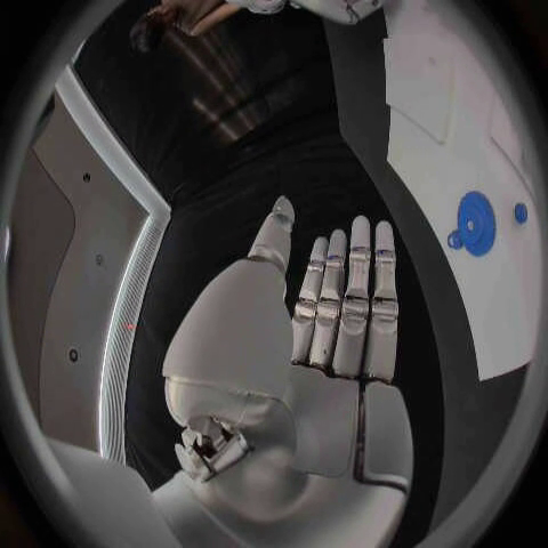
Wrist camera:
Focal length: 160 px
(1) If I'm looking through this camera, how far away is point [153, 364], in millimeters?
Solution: 844 millimeters
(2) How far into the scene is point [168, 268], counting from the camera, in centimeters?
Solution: 112.7 centimeters
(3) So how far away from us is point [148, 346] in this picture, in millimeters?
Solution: 925 millimeters
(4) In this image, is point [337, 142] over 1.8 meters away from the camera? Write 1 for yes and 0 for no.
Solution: 0
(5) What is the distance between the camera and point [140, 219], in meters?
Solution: 1.219 meters
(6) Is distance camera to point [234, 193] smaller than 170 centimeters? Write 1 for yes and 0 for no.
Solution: 1
